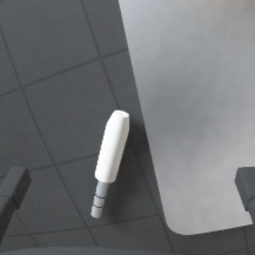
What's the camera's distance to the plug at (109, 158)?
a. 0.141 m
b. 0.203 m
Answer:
a
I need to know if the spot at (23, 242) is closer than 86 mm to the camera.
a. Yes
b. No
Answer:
b
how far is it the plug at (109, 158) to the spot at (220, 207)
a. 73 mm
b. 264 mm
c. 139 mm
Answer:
a
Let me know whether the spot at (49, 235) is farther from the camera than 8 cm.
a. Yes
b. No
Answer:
a
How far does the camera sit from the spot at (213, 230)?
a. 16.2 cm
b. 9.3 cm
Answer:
a
